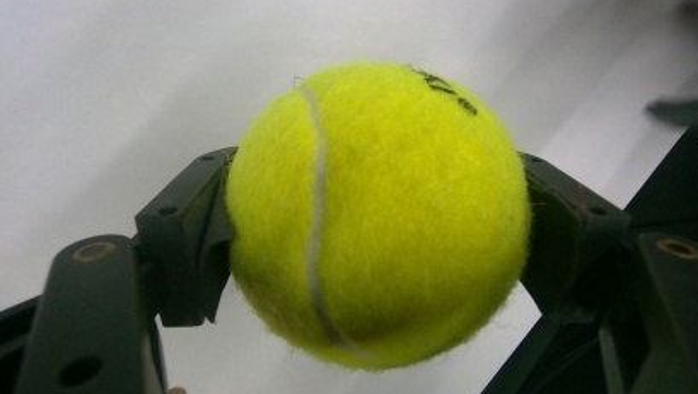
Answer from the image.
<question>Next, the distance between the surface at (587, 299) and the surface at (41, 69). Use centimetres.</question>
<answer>Just about 17.8 centimetres.</answer>
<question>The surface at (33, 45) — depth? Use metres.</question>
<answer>0.130 metres from the camera.</answer>
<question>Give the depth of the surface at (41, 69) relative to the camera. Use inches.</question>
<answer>It's 5.2 inches away.</answer>
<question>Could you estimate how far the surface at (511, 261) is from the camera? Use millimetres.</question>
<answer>About 61 millimetres.</answer>
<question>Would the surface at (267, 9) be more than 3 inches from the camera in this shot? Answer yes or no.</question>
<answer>yes</answer>
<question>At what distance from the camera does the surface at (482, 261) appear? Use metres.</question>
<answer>0.057 metres from the camera.</answer>
